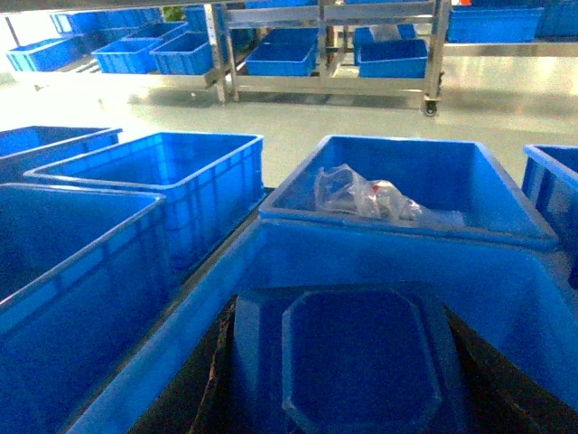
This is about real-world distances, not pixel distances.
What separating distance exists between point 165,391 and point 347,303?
38mm

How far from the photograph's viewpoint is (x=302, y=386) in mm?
65

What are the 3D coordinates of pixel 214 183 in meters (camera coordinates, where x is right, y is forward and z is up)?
(-0.158, 0.694, 0.080)

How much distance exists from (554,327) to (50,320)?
0.463m

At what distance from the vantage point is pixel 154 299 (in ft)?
1.724

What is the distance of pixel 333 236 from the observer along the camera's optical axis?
43.6cm

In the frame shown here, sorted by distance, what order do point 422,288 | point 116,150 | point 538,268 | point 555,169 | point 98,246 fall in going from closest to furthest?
point 422,288 → point 538,268 → point 98,246 → point 555,169 → point 116,150

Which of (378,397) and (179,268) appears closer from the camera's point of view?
(378,397)

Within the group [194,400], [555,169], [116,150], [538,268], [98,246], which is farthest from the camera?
[116,150]

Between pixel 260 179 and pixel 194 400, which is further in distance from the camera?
pixel 260 179

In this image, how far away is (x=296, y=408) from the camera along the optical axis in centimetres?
6.4

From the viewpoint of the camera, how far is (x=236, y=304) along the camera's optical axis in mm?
79

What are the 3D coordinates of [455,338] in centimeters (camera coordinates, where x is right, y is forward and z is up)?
(3.1, 7.2, -2.3)

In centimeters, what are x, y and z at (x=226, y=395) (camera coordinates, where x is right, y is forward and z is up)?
(-1.2, 6.3, -3.0)

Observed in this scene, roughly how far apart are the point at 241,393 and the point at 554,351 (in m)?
0.337

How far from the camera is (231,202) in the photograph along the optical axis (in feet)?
2.561

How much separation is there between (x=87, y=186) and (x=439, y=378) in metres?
0.647

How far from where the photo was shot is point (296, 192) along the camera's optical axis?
592mm

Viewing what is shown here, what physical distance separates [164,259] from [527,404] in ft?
1.764

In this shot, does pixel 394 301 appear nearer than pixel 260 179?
Yes

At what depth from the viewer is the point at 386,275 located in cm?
43.6

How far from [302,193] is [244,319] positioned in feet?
1.821

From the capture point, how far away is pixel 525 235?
394 mm
